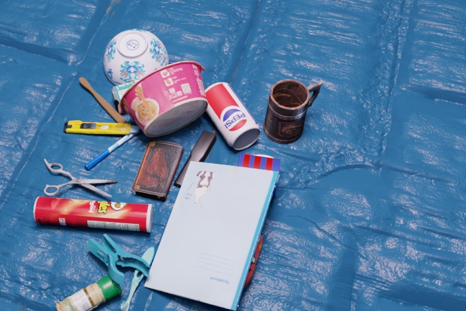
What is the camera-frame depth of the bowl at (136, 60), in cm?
129.5
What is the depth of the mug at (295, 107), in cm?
118.7
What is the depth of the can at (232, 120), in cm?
120.9
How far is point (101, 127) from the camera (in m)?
1.23
